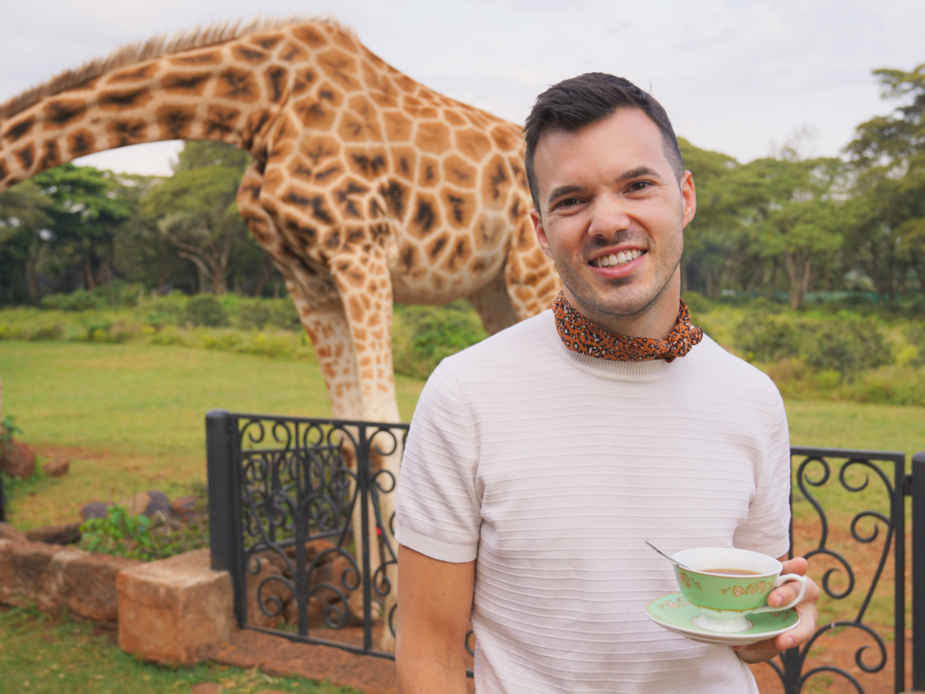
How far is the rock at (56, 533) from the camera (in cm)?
506.2
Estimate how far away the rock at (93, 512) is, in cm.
536.7
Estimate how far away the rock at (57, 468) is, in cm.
708.2
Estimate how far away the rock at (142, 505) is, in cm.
548.0
